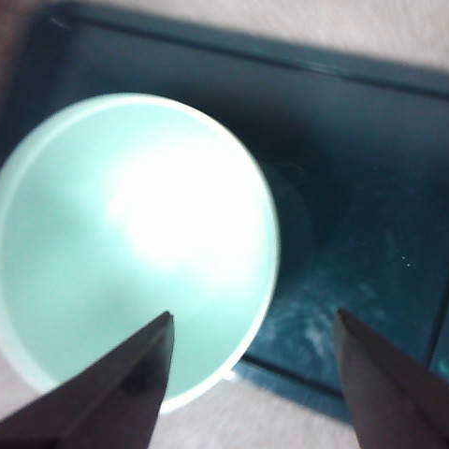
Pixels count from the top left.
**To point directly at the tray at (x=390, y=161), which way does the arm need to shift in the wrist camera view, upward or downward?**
Up

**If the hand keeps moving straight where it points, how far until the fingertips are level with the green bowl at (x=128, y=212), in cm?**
About 10.0 cm

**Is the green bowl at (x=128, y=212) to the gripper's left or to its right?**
Left

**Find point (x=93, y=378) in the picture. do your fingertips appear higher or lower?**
Higher

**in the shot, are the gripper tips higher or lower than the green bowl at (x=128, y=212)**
Lower

